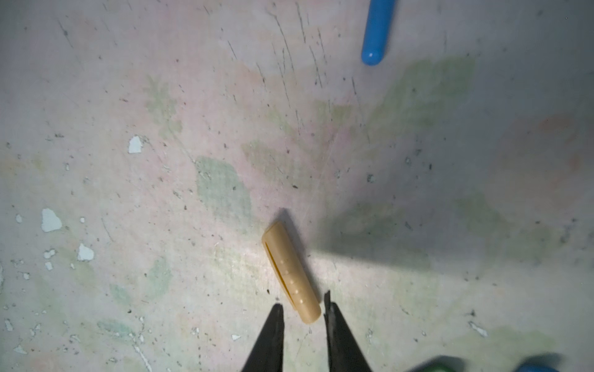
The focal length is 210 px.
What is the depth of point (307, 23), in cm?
10.4
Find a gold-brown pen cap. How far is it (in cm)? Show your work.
Location: (289, 273)
Edges: (269, 226), (313, 322)
Size in pixels = sqrt((313 - 269)^2 + (322 - 226)^2) = 106 px
True size: about 6.1 cm
Distance = focal length * true size / size in pixels = 210 * 6.1 / 106 = 12.1 cm
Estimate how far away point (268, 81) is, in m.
0.112
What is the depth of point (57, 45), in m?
0.130
